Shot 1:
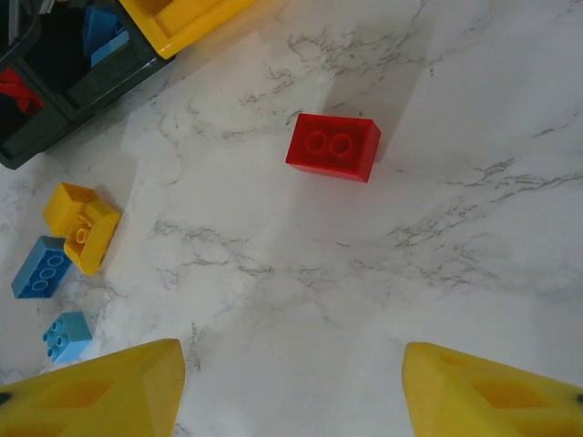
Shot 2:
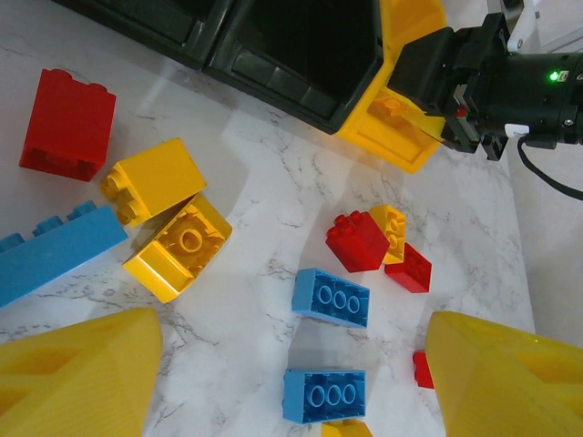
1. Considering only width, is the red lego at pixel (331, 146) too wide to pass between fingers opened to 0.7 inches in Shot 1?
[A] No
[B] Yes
B
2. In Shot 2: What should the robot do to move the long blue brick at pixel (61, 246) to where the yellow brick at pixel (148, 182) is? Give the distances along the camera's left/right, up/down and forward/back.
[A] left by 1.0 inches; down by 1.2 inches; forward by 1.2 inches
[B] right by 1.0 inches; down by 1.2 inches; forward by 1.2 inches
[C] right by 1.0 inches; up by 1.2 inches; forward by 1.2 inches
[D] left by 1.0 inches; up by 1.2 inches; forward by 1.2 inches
C
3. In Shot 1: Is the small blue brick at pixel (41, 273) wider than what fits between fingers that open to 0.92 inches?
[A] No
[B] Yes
B
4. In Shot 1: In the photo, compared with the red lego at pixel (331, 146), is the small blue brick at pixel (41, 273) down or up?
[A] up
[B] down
B
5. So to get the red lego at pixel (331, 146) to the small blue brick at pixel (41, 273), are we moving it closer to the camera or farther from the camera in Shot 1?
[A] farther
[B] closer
A
